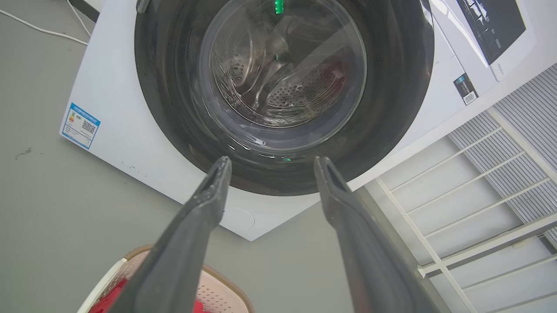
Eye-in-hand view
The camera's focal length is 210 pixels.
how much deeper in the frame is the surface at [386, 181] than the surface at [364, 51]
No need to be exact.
The surface at [386, 181] is 55 inches farther back.
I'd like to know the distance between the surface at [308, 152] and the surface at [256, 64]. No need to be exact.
Roughly 9 inches.
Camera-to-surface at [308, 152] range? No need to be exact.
About 18 inches.
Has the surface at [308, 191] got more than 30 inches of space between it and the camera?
No.
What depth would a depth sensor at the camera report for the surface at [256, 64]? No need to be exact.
About 18 inches from the camera.
